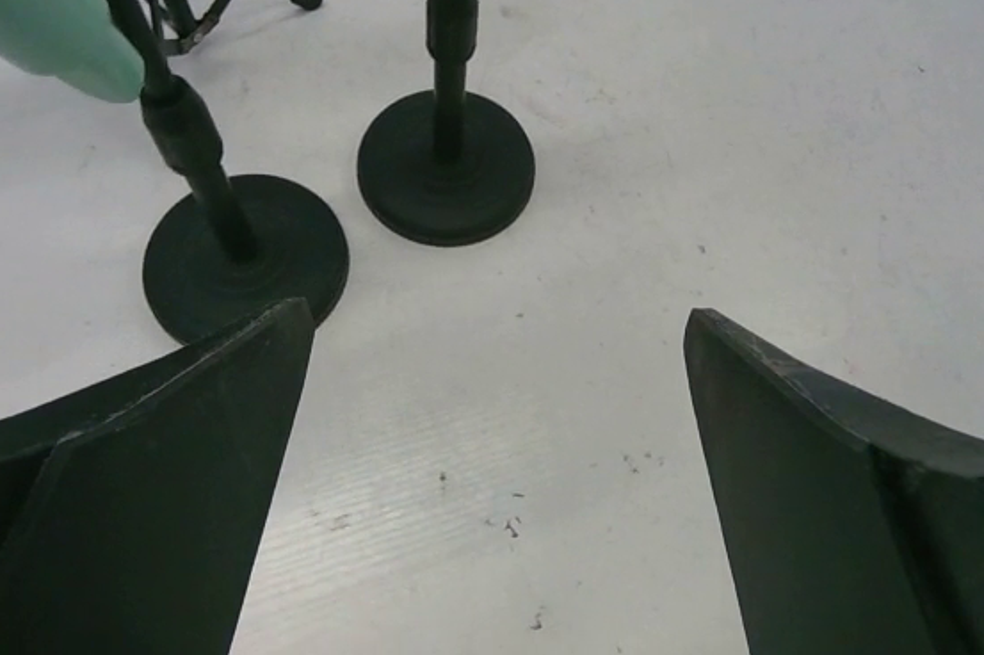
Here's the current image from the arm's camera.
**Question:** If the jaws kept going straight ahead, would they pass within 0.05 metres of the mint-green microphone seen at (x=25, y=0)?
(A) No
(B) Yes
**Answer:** A

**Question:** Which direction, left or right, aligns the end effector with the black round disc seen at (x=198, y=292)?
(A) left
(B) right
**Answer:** A

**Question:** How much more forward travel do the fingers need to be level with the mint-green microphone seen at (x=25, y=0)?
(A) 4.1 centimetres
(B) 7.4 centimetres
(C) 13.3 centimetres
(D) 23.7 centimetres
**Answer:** B

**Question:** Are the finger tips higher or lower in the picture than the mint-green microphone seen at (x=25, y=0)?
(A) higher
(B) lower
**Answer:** B

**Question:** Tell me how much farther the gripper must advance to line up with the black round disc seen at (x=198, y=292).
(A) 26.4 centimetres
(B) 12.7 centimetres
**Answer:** B

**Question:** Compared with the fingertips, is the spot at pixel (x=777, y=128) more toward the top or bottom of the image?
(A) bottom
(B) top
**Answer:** B

